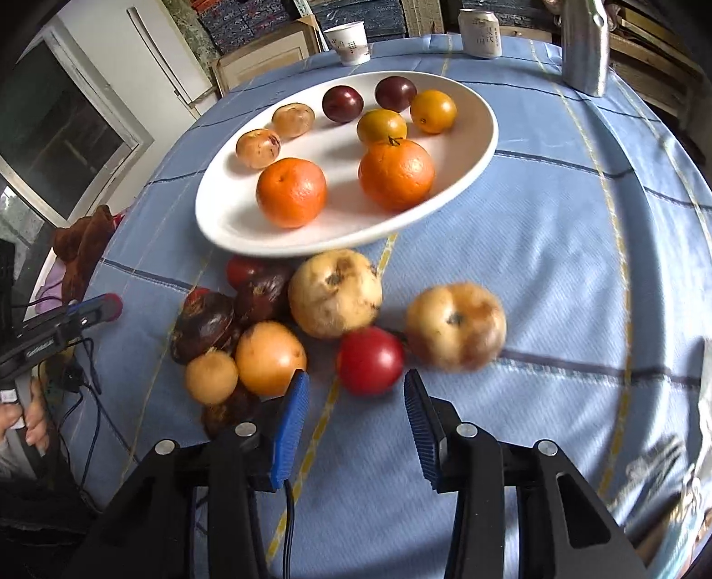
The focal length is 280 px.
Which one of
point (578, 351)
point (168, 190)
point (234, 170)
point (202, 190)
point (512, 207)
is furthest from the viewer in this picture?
point (168, 190)

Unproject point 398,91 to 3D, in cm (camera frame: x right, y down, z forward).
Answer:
(3.8, -18.2, 20.9)

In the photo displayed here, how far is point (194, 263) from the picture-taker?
0.748 ft

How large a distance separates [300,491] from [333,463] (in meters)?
0.025

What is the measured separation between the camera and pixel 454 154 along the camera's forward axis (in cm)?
17.6

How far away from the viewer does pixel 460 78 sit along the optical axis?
267mm

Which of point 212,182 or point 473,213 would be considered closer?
point 473,213

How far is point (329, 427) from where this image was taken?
13.0cm

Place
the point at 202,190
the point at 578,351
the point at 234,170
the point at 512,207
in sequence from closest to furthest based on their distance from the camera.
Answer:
the point at 578,351 < the point at 512,207 < the point at 202,190 < the point at 234,170

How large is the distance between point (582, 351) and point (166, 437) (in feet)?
0.902

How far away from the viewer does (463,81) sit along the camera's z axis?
0.262 m

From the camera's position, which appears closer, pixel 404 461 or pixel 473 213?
pixel 404 461

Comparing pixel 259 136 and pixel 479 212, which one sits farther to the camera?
pixel 259 136

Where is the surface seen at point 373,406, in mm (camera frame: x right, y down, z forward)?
(9, 57, 129)

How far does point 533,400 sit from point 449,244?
9.9 cm

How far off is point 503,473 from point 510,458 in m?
0.013

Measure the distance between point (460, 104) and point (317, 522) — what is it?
30.7cm

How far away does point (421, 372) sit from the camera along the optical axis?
5.14 inches

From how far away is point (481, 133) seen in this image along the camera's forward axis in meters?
0.159

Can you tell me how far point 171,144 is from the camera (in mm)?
1067

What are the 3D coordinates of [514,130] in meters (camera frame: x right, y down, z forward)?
(0.142, -0.147, 0.195)

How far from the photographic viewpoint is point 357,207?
18.2cm

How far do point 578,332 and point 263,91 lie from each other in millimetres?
631
